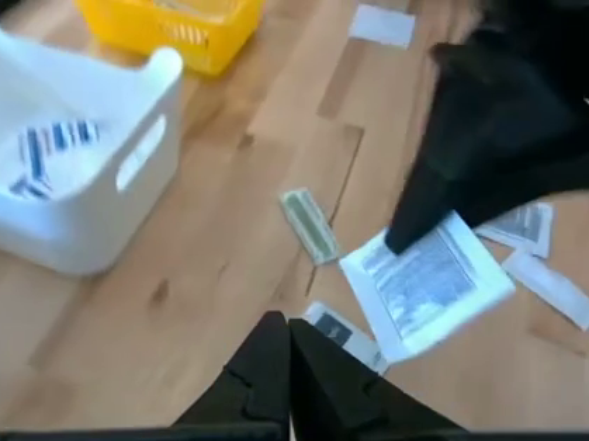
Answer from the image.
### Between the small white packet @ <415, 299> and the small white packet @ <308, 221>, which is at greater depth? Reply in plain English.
Between the small white packet @ <415, 299> and the small white packet @ <308, 221>, the greater distance from the camera belongs to the small white packet @ <308, 221>.

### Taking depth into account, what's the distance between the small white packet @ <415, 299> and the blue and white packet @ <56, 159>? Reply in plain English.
The small white packet @ <415, 299> and the blue and white packet @ <56, 159> are 0.262 m apart.

